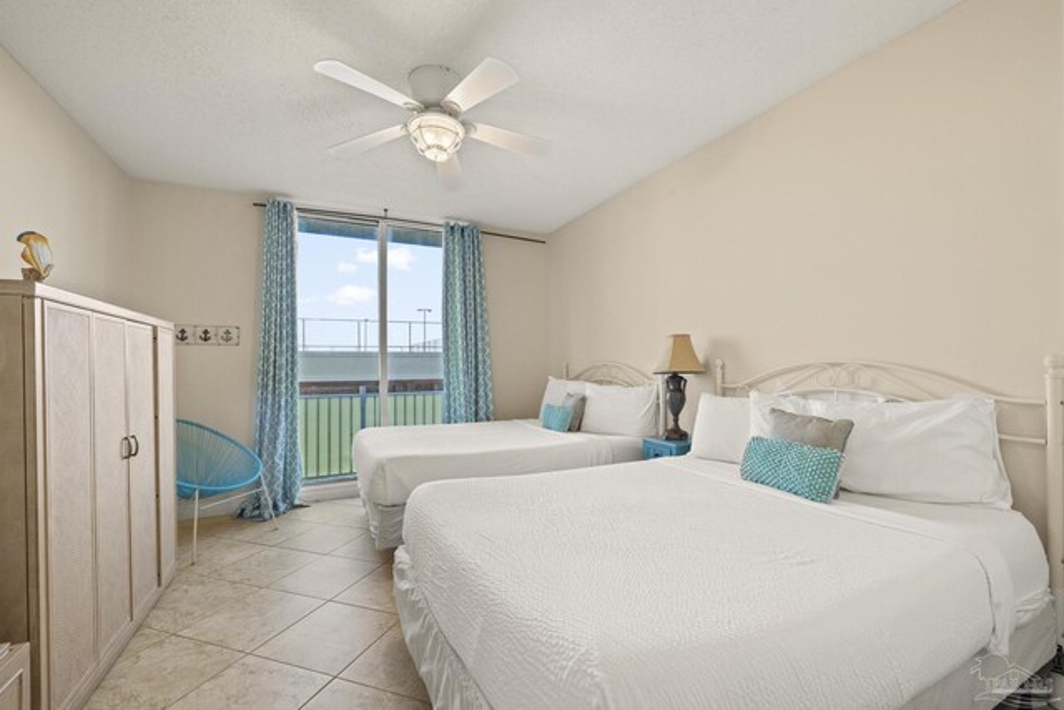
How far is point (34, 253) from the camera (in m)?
1.685
